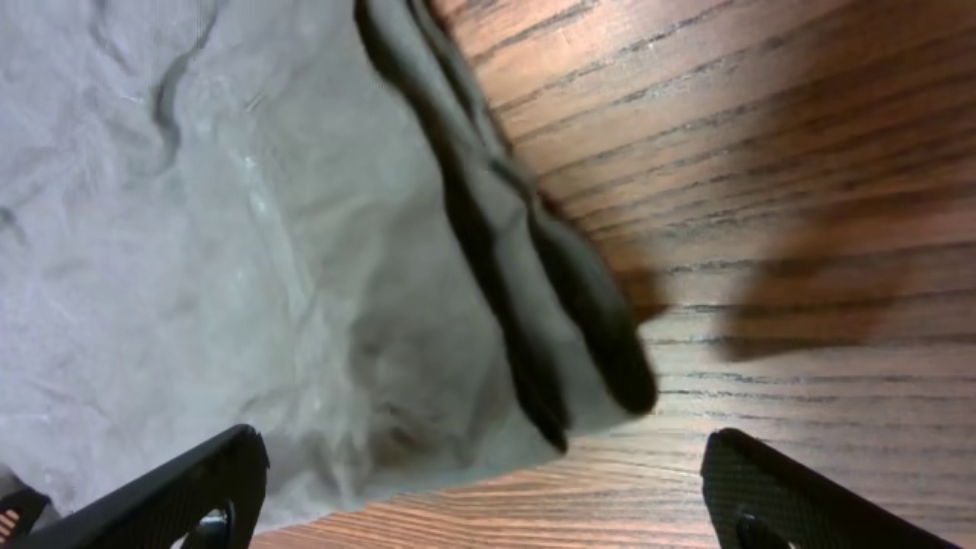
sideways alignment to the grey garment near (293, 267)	Left 57 mm.
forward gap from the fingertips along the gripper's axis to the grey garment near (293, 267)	63 mm.
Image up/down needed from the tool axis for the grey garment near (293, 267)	Up.
